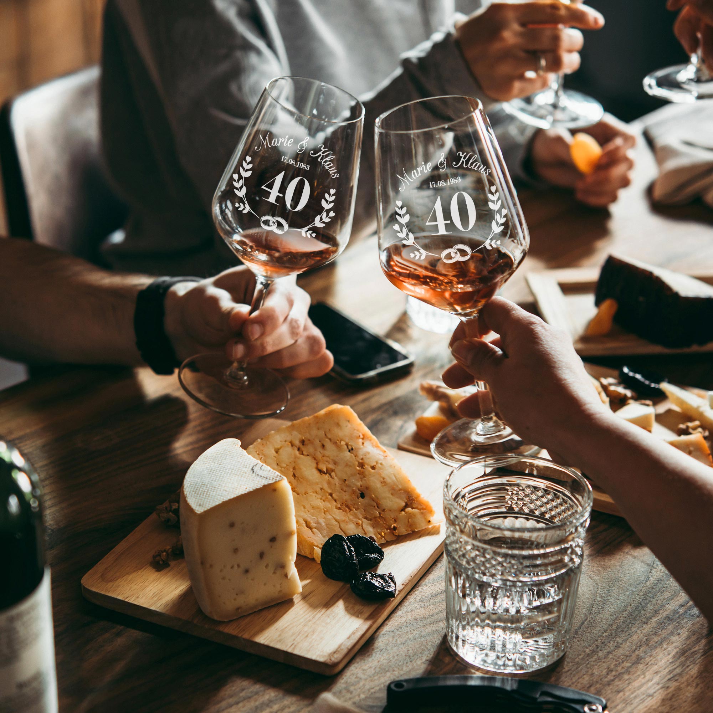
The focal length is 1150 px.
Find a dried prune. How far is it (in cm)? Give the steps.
Pixel: (338, 559)
Opposite edges: (332, 534), (345, 581)
Size in pixels = √((345 − 332)² + (581 − 534)²) = 49 px
True size ≈ 2.6 cm
Depth = focal length × true size ÷ size in pixels = 1150 × 2.6 ÷ 49 = 61.0 cm
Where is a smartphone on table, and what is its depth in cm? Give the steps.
Pixel: (358, 348)
Opposite edges: (309, 313), (400, 375)
Size in pixels = √((400 − 309)² + (375 − 313)²) = 110 px
True size ≈ 7.9 cm
Depth = focal length × true size ÷ size in pixels = 1150 × 7.9 ÷ 110 = 82.6 cm
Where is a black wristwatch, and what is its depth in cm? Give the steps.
Pixel: (154, 325)
Opposite edges: (154, 370), (157, 278)
Size in pixels = √((157 − 154)² + (370 − 278)²) = 92 px
True size ≈ 6.6 cm
Depth = focal length × true size ÷ size in pixels = 1150 × 6.6 ÷ 92 = 82.5 cm
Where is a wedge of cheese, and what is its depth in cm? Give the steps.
Pixel: (341, 480)
Opposite edges: (271, 432), (414, 530)
Size in pixels = √((414 − 271)² + (530 − 432)²) = 173 px
True size ≈ 10.2 cm
Depth = focal length × true size ÷ size in pixels = 1150 × 10.2 ÷ 173 = 67.8 cm
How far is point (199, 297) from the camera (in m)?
0.820
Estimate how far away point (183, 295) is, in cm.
84.1
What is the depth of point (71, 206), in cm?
110.9
